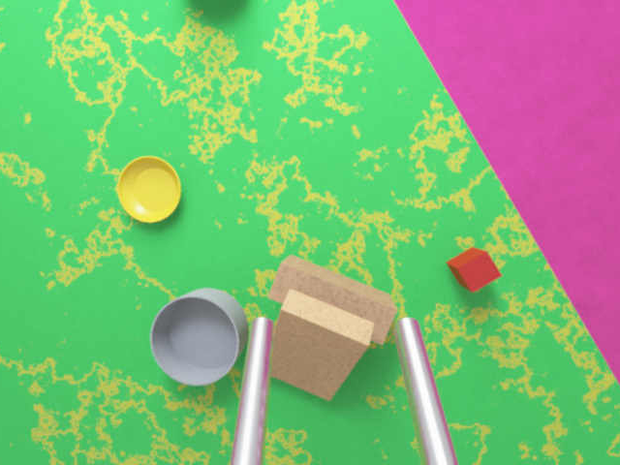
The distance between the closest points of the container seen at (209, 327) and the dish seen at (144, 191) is 7.7 cm.
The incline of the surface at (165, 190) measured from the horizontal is 0 deg.
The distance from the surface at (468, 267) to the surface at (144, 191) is 31.7 cm.
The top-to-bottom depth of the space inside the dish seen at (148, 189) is 1.1 cm.
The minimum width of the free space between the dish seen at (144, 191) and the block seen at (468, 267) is 26.4 cm.
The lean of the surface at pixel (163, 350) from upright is 1 deg.
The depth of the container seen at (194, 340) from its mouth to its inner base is 3.1 cm.
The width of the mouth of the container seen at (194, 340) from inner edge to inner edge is 8.2 cm.
